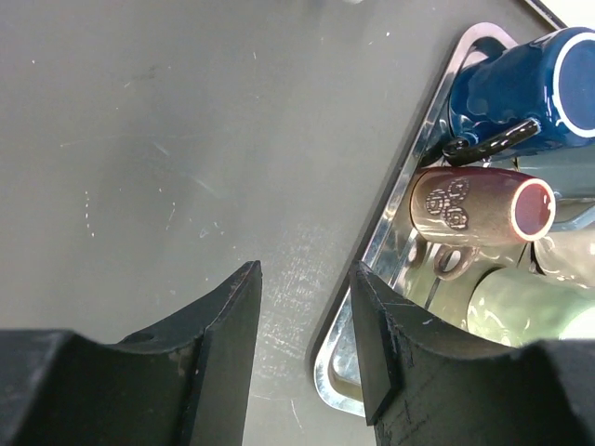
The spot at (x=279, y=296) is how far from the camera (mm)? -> 272 mm.
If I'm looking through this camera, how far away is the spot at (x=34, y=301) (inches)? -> 8.5 in.
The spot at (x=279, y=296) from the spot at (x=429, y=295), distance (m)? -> 0.138 m.
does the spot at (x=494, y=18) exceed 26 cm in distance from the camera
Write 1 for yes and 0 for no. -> 1
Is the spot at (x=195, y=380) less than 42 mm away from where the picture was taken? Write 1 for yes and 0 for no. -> 0
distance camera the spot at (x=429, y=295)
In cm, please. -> 32.0 cm.
